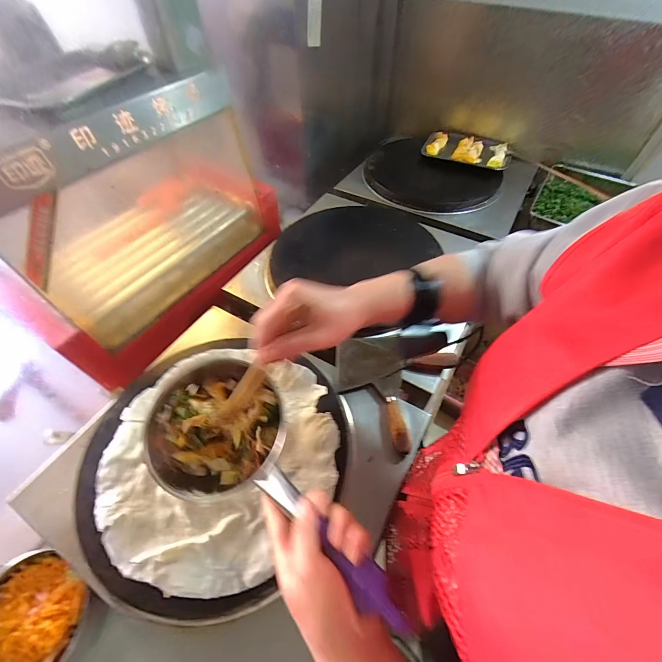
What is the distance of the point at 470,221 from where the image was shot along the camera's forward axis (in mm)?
829

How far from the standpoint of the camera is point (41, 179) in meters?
0.448

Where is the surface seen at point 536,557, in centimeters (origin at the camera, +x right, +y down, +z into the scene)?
(11.3, 12.4, 17.4)

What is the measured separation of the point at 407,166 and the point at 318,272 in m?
0.452

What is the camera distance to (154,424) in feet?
1.280

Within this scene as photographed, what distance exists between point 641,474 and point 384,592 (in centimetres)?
18.9

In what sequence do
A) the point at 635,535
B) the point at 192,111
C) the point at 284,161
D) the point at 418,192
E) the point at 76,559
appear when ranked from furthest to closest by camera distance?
the point at 284,161 > the point at 418,192 > the point at 192,111 > the point at 76,559 > the point at 635,535

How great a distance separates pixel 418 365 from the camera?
57.4cm

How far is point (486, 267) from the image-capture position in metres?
0.350

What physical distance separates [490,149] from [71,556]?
1.287 m

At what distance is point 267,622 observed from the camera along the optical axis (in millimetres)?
397

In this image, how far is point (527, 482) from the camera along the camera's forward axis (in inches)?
7.92

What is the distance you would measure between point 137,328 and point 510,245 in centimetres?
70.8

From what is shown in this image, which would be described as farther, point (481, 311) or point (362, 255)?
point (362, 255)

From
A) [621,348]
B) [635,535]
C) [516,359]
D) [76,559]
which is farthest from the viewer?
[76,559]

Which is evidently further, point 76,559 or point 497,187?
point 497,187

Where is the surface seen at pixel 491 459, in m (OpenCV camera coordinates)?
(0.120, 0.096, 0.236)

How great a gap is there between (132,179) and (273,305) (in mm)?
845

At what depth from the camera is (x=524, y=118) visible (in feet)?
2.928

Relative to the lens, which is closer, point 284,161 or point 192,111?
point 192,111

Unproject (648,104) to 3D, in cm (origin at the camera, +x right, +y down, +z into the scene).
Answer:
(78.0, -55.6, 78.1)

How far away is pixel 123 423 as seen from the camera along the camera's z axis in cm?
50.3

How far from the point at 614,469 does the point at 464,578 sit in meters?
0.128
